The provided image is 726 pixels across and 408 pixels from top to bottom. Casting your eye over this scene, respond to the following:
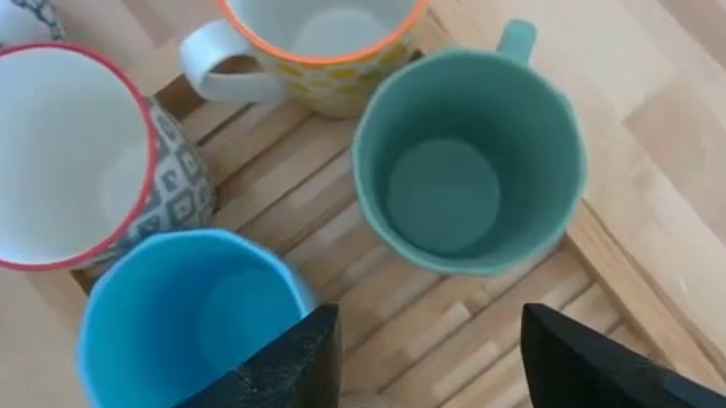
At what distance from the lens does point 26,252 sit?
0.20 meters

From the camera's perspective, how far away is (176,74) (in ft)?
0.94

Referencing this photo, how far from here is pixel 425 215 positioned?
0.947 ft

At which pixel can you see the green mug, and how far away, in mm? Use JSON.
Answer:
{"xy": [465, 158], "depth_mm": 290}

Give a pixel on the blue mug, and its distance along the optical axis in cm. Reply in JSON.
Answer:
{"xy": [184, 328], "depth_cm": 27.2}

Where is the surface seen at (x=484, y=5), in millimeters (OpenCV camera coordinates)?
(72, -116, 311)

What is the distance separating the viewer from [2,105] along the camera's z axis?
0.693ft

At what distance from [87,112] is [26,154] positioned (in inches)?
1.18

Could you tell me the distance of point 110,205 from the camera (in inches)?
11.74

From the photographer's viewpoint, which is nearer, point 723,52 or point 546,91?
point 546,91

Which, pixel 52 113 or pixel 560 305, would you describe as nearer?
pixel 52 113

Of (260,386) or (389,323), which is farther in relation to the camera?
(389,323)

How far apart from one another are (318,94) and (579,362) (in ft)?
0.60

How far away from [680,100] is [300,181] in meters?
0.23

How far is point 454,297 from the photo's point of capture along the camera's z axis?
0.954 ft

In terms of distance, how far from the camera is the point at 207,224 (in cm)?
28.6

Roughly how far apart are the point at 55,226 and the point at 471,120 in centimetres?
19.5

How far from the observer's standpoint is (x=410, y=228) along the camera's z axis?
0.945 feet

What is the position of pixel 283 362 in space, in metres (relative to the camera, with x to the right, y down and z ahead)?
(-0.012, 0.023, 0.077)
